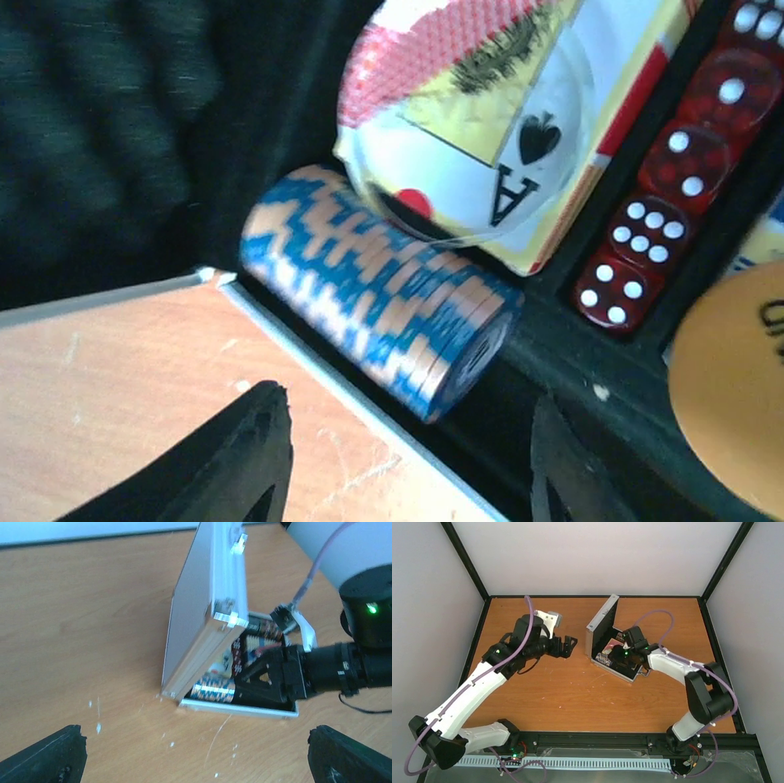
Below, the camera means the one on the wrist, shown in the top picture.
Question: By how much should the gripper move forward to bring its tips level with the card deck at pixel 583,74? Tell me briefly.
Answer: The card deck at pixel 583,74 is 3.7 cm ahead.

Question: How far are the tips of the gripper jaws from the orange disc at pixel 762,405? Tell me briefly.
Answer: The gap is 6.1 cm.

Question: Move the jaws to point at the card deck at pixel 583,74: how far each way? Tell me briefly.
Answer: 3.3 cm right and 5.3 cm up should do it.

